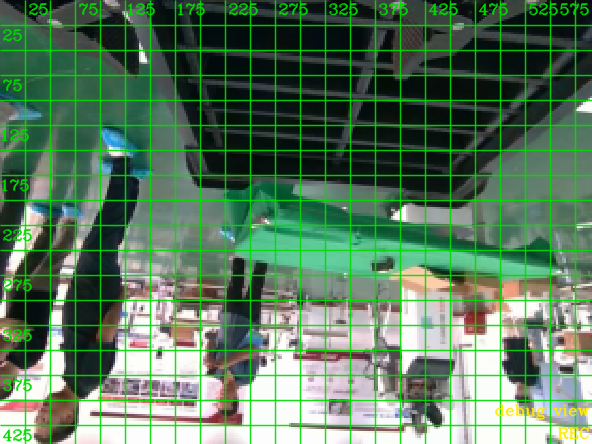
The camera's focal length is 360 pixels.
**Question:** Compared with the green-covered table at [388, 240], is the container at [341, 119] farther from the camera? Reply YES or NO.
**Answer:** NO

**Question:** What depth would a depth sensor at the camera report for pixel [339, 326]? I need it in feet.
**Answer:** around 21.9 feet

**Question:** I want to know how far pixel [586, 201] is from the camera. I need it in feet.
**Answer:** around 8.2 feet

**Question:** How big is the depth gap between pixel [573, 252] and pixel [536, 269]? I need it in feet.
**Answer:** around 7.2 feet

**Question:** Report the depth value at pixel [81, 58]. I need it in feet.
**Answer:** around 4.9 feet

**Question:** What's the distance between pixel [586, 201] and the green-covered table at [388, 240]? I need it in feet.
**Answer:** around 7.2 feet

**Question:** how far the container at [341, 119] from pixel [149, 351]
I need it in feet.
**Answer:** around 21.8 feet

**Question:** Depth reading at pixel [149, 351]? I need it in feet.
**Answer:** around 19.9 feet

